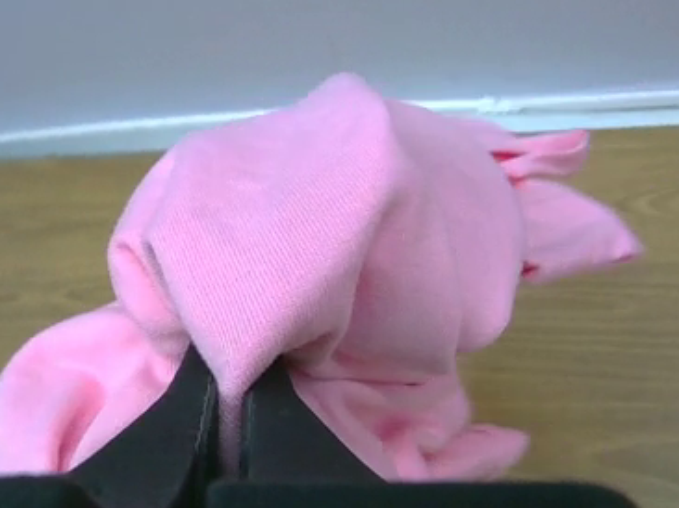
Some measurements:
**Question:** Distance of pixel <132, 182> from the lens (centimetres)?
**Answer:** 65.4 cm from the camera.

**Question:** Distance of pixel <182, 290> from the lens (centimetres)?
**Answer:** 11.6 cm from the camera.

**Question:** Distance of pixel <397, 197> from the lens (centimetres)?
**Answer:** 13.0 cm from the camera.

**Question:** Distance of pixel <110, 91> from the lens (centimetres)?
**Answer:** 65.6 cm from the camera.

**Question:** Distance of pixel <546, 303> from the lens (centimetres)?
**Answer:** 49.2 cm from the camera.

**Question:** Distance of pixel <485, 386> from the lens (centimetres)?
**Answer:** 47.9 cm from the camera.

